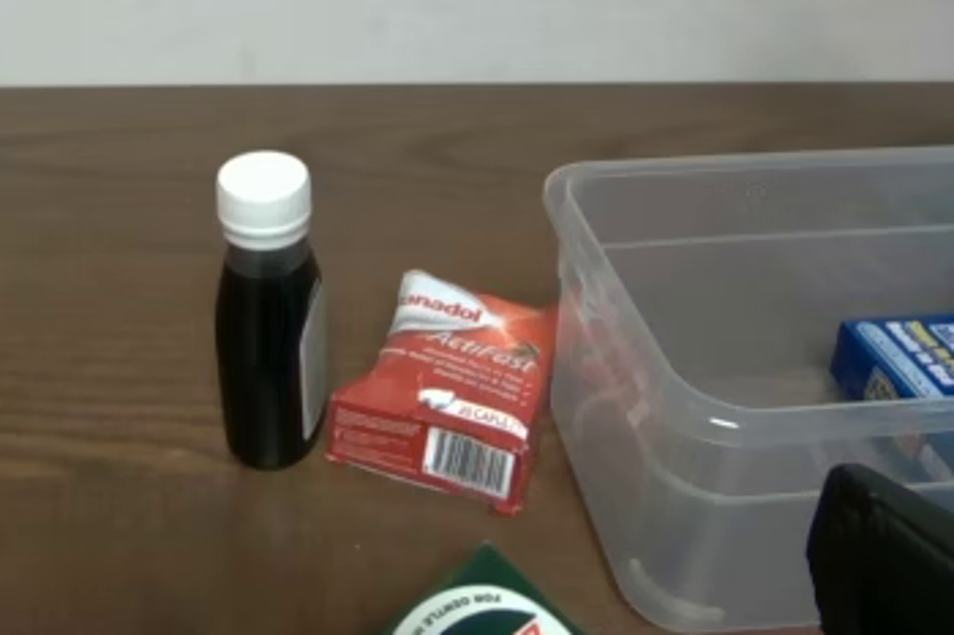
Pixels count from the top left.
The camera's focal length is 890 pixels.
The bottle at <271, 322> sits 196 mm from the gripper's fingertips.
Measured from the camera, the container at <726, 252> is 312 mm away.
To be in line with the container at <726, 252>, the fingertips should slide 126 mm to the right.
